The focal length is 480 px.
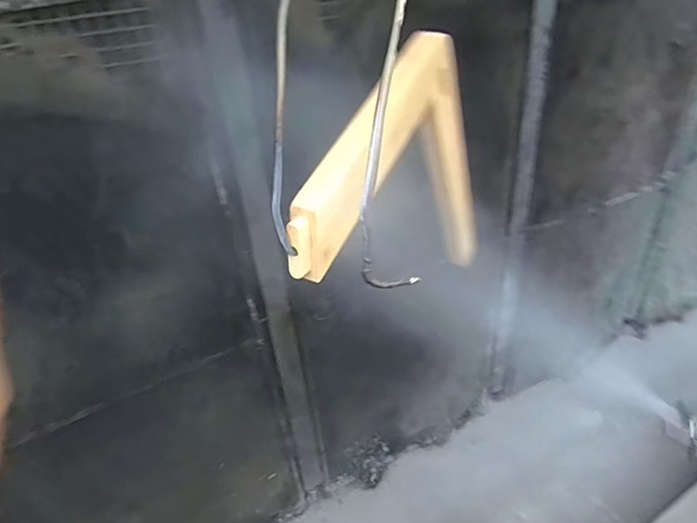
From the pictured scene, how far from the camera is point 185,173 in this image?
130.4cm

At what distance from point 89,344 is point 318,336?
0.794m

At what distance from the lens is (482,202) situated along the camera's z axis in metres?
1.904

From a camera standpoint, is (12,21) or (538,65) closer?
(12,21)

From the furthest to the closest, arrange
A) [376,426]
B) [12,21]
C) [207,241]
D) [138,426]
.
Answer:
[376,426] → [138,426] → [207,241] → [12,21]

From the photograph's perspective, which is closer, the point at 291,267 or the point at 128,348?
the point at 291,267

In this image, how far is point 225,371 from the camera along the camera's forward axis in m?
1.648

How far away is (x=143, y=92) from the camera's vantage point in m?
1.184

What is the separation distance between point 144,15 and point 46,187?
0.466 m

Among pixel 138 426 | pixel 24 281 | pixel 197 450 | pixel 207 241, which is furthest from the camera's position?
pixel 197 450

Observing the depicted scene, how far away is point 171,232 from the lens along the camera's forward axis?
1.335 m

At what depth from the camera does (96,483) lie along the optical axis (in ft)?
5.122

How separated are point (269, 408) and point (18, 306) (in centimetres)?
93.4

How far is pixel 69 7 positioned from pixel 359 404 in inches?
65.64

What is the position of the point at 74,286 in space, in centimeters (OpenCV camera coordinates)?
(-69.9, 6.4, 123.5)

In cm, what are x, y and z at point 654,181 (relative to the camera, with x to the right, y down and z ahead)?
(144.9, -38.0, 227.6)

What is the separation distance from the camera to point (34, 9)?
1000 mm

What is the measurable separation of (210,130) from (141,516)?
133.9cm

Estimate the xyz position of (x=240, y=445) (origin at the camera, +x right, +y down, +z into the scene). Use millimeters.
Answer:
(-406, 694, 1825)

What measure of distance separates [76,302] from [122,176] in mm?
345

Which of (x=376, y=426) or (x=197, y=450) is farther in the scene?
(x=376, y=426)

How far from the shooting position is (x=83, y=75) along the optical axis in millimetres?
1110

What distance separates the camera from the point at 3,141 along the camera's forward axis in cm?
107.7
